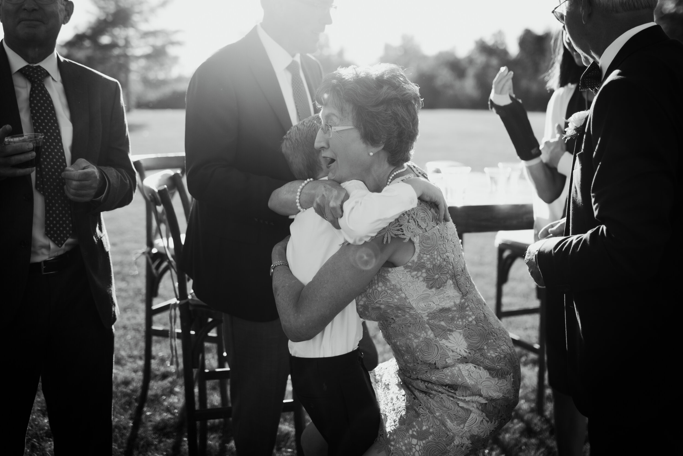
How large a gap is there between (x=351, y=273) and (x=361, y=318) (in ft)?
1.04

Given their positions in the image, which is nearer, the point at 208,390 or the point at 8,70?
the point at 8,70

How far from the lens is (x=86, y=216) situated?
7.85ft

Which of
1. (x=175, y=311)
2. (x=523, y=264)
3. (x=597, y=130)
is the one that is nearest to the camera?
(x=597, y=130)

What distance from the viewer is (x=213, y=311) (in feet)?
9.50

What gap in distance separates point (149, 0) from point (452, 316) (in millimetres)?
56550

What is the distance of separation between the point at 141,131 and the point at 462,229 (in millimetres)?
25274

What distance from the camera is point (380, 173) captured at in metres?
1.96

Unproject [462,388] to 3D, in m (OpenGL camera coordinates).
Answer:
(0.40, -0.53, -1.83)

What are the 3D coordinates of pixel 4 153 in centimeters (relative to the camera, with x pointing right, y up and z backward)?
(-123, 27, -202)

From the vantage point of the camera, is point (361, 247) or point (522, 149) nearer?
point (361, 247)

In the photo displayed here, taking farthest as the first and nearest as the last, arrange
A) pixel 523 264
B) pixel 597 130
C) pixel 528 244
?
pixel 523 264 > pixel 528 244 > pixel 597 130

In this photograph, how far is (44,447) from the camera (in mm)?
3191

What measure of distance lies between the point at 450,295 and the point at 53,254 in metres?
1.64

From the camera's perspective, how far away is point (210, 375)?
124 inches

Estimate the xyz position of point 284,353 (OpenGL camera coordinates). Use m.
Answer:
(-0.26, -0.58, -2.54)

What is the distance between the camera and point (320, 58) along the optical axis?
174 ft

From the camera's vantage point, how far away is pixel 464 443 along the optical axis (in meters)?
1.79

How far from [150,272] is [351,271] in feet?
8.76

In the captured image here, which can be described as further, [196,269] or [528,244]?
[528,244]

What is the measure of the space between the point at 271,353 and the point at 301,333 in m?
0.75

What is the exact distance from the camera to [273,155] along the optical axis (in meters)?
2.46

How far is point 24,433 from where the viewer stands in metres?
2.31
